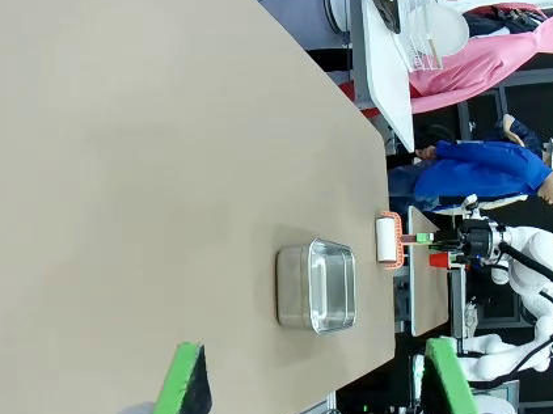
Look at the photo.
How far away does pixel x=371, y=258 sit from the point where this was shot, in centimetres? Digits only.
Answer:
104.3
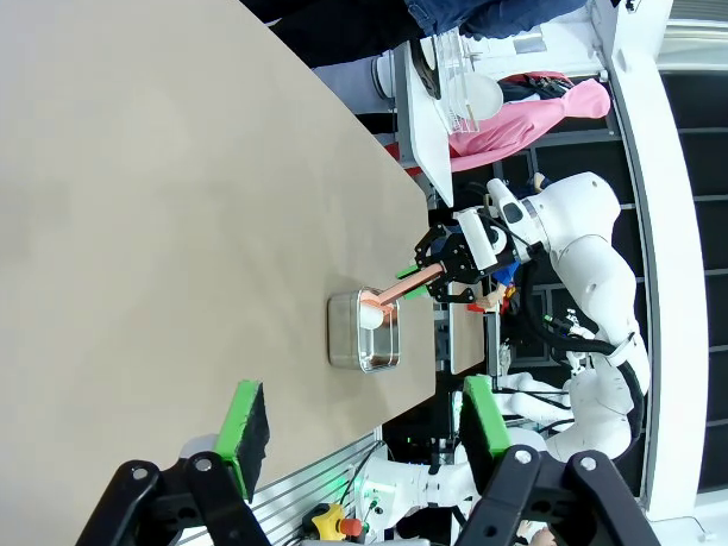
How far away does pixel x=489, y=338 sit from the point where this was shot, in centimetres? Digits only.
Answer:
316.6
